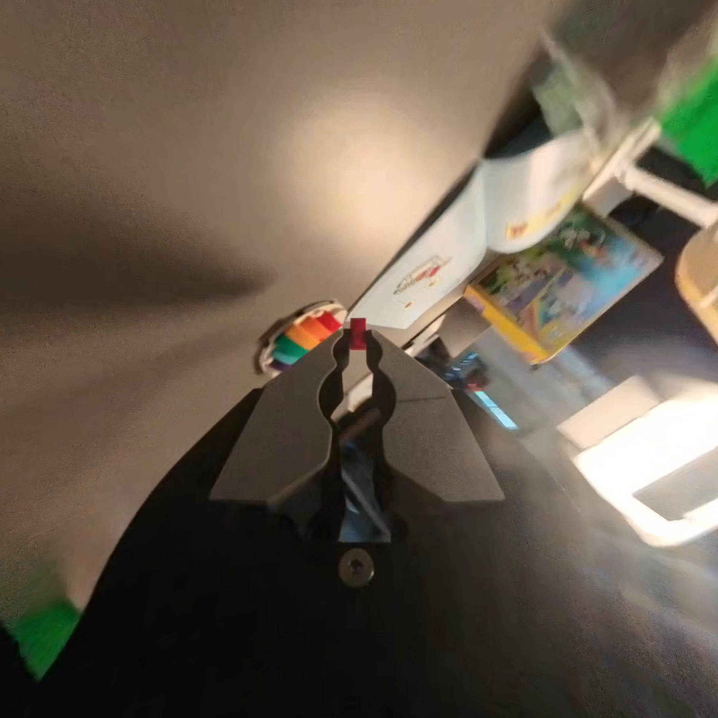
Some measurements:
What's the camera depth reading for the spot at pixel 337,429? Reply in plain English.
2.946 meters or so.
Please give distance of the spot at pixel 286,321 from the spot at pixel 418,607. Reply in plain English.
Roughly 0.140 meters in a straight line.
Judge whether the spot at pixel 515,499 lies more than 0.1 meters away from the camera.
no
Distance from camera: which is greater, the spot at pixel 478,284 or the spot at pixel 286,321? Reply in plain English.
That's the spot at pixel 478,284.
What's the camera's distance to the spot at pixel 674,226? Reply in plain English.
1.201 meters.
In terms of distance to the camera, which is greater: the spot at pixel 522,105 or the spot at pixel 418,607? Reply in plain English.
The spot at pixel 522,105 lies farther out.
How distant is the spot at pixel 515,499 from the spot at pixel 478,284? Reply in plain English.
~0.392 meters
